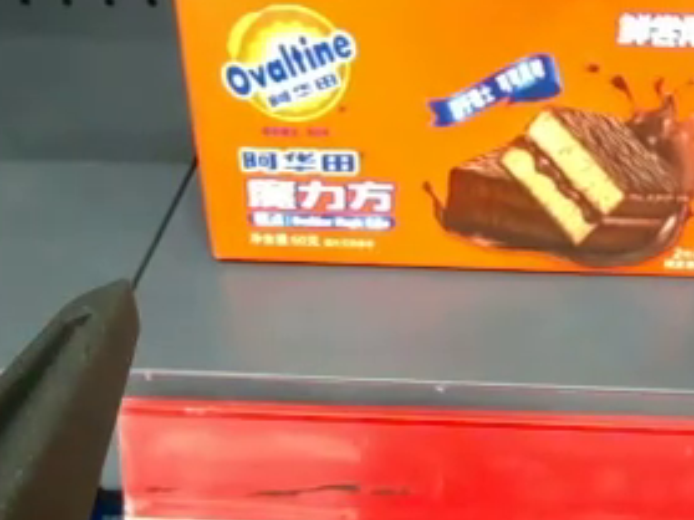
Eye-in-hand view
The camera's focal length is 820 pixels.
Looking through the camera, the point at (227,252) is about 34 centimetres away.
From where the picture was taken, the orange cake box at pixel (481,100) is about 30 centimetres away.
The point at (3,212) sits 38 centimetres from the camera.
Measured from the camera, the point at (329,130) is 31 centimetres away.
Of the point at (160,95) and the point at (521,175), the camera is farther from the point at (160,95).
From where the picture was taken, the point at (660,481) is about 26 centimetres away.
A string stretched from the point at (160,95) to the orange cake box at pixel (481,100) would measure 24 centimetres.
